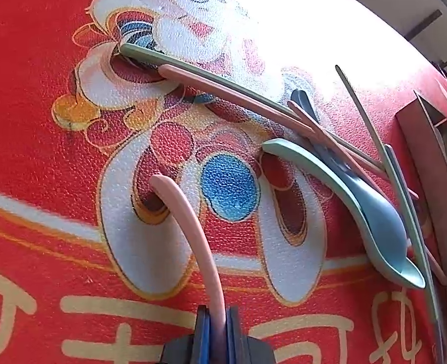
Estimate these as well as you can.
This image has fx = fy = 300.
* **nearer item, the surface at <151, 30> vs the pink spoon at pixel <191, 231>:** pink spoon at pixel <191, 231>
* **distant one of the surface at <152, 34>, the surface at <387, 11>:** surface at <387, 11>
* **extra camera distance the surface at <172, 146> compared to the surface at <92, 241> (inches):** 1.5
